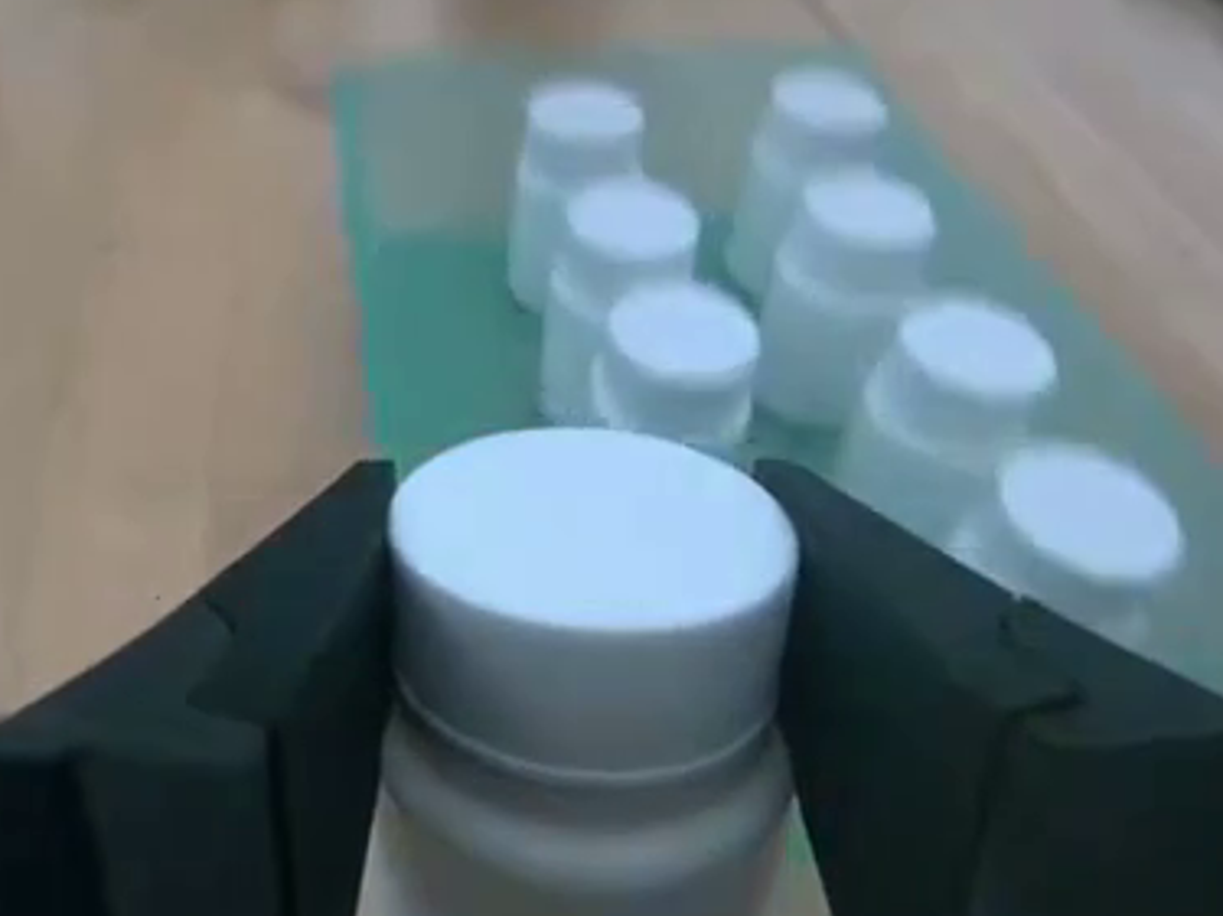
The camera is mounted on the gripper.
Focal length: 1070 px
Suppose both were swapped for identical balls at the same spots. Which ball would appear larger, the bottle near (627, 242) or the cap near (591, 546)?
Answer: The cap.
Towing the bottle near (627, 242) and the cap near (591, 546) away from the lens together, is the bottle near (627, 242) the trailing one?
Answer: No.
